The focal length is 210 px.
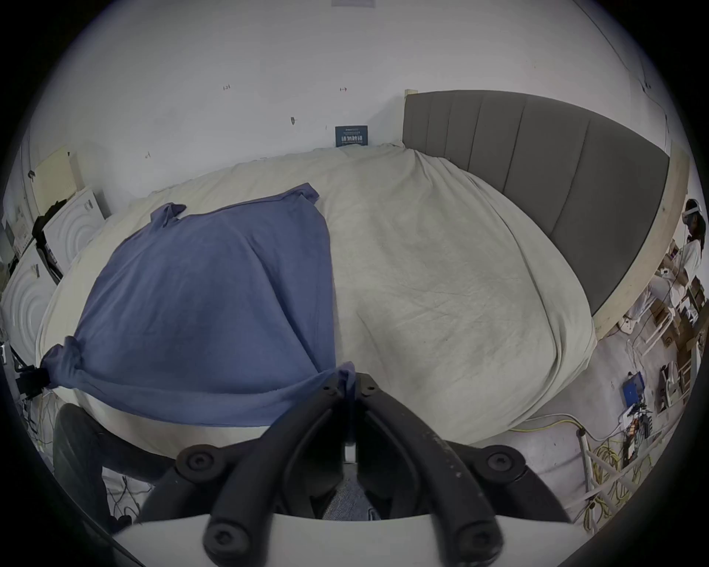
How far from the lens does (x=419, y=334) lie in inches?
8.52

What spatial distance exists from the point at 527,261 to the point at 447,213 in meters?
0.178

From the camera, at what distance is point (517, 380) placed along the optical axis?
17.1 cm

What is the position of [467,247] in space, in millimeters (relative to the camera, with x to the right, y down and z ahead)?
(183, -60, 306)

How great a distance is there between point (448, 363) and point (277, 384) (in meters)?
0.171

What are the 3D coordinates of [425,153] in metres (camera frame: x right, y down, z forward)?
(0.283, -0.521, 0.697)

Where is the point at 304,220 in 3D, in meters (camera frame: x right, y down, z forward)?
(-0.088, -0.111, 0.346)

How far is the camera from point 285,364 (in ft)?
0.618

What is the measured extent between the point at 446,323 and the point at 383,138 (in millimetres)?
1161

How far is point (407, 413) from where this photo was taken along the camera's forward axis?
6.9 cm

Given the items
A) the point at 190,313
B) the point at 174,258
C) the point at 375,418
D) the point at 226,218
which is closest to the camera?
the point at 375,418

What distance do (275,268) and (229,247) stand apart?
106 mm

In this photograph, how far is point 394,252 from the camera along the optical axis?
304 mm

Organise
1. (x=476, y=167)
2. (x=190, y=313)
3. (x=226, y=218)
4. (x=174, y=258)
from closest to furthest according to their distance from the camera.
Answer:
(x=190, y=313)
(x=174, y=258)
(x=226, y=218)
(x=476, y=167)

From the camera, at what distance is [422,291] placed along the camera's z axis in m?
0.255

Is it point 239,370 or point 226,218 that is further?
point 226,218

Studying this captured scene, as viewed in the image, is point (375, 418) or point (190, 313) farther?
point (190, 313)

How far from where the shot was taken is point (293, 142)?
93.4 centimetres

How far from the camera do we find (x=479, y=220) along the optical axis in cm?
35.3

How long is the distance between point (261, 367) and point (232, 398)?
4.5cm

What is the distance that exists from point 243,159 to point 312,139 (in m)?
0.400

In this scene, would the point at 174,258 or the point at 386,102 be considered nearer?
the point at 174,258

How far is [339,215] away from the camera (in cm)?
37.6
